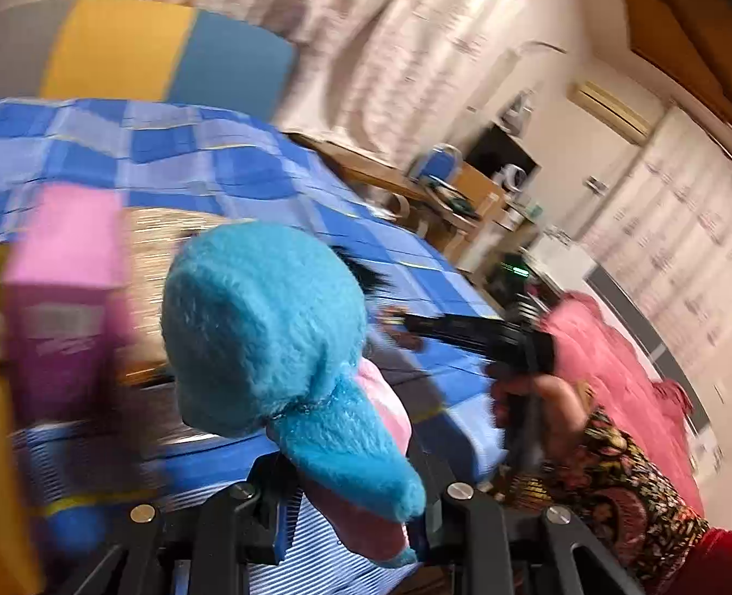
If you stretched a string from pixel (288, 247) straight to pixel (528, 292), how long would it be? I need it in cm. Close to 28.5 centimetres.
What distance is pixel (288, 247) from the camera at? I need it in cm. It's roughly 8.1 centimetres from the lens.
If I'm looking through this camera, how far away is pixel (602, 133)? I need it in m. Somewhere near 2.229 metres.
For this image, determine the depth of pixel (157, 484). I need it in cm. About 16.2 centimetres.
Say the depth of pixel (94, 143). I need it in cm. Pixel (94, 143) sits about 43.0 centimetres away.
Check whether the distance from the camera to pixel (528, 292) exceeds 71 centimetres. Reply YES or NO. NO
